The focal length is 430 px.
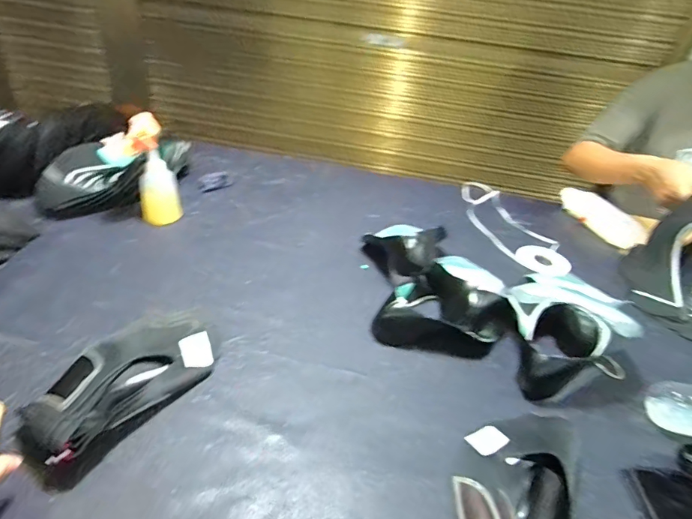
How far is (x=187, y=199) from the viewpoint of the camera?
0.930 meters

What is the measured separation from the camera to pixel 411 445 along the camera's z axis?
512 millimetres

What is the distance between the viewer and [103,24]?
207.0 cm

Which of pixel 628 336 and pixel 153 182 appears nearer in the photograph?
pixel 628 336

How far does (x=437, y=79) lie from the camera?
2.227 meters

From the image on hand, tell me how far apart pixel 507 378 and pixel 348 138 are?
1.905 m

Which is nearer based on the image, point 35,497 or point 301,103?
point 35,497

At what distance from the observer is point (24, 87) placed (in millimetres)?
2173

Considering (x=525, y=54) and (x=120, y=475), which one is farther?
(x=525, y=54)

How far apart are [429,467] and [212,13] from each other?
7.418 ft

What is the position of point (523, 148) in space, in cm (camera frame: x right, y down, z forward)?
(86.9, -54.1, 210.7)

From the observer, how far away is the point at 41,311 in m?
0.623

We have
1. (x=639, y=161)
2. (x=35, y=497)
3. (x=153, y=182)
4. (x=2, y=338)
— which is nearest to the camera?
(x=35, y=497)

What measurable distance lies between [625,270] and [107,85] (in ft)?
7.888

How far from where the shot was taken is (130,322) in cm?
61.6

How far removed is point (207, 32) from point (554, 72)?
1696 millimetres

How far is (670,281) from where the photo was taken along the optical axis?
0.819 m

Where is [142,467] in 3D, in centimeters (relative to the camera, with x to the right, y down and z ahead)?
(-21.5, 21.9, 45.4)

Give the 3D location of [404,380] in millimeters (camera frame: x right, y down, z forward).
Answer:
(81, 167, 596)

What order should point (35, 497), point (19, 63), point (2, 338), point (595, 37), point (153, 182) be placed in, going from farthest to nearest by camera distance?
point (19, 63)
point (595, 37)
point (153, 182)
point (2, 338)
point (35, 497)

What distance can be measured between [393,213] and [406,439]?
590 mm

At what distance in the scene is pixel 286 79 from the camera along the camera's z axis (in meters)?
2.225

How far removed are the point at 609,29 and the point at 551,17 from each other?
26.0cm
